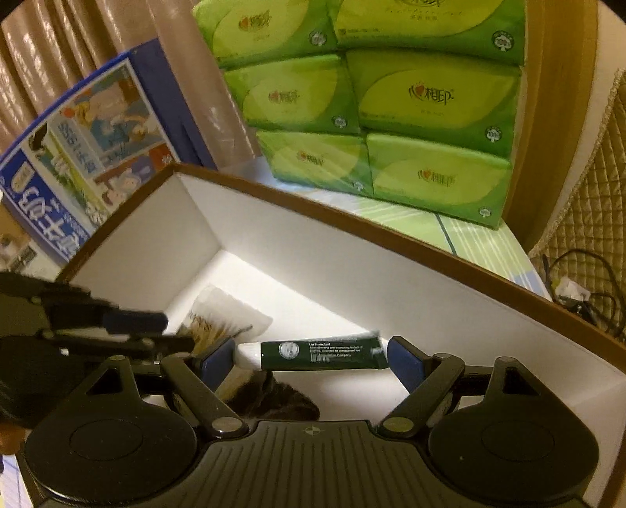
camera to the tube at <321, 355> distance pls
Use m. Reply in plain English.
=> 0.135m from the camera.
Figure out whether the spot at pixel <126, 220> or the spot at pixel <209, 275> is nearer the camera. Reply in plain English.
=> The spot at pixel <126, 220> is nearer the lens.
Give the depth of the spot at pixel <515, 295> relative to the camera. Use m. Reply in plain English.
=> 0.096m or so.
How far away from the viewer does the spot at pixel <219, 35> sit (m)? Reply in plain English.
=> Roughly 0.191m from the viewpoint.
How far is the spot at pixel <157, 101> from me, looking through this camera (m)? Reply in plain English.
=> About 0.221m from the camera.
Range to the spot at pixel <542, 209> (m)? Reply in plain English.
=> About 0.580m from the camera.
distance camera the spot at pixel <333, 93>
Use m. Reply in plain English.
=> Looks like 0.211m.
